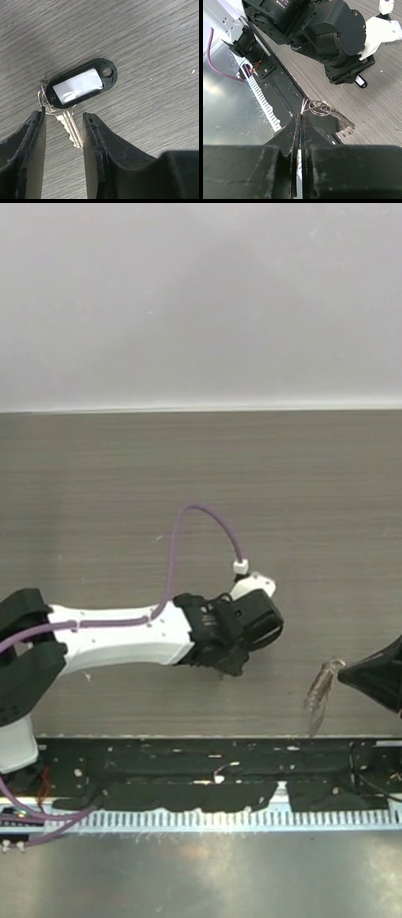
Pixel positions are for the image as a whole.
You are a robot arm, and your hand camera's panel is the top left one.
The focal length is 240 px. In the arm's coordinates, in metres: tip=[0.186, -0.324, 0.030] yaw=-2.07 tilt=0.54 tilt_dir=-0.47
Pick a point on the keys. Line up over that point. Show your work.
Keys: at (57, 106)
Spot straight below the gripper: (65, 110)
Gap right in the image: about -0.005 m
Gap up in the image: about 0.003 m
Image right, in the arm's axes = (cos(yaw), sin(yaw)) = (cos(-2.07), sin(-2.07)) = (-0.479, -0.878)
Image up, in the arm's axes = (-sin(yaw), cos(yaw)) = (0.878, -0.479)
Move = gap right * image right + gap up * image up = -0.005 * (-0.479, -0.878) + 0.003 * (0.878, -0.479) = (0.005, 0.003) m
Target = tip + move = (0.186, -0.324) + (0.005, 0.003) = (0.191, -0.321) m
Distance to move = sqrt(0.005^2 + 0.003^2) = 0.006 m
Lined up already (within 0.02 m)? 0.006 < 0.02, so yes
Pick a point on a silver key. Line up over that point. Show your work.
Silver key: at (69, 126)
Spot straight below the gripper: (65, 110)
Gap right in the image: about 0.003 m
Gap up in the image: about -0.014 m
Image right, in the arm's axes = (cos(yaw), sin(yaw)) = (cos(-2.07), sin(-2.07)) = (-0.479, -0.878)
Image up, in the arm's axes = (-sin(yaw), cos(yaw)) = (0.878, -0.479)
Move = gap right * image right + gap up * image up = 0.003 * (-0.479, -0.878) + (-0.014) * (0.878, -0.479) = (-0.014, 0.004) m
Target = tip + move = (0.186, -0.324) + (-0.014, 0.004) = (0.172, -0.320) m
Distance to move = sqrt((-0.014)^2 + 0.004^2) = 0.015 m
Lined up already (within 0.02 m)? 0.015 < 0.02, so yes
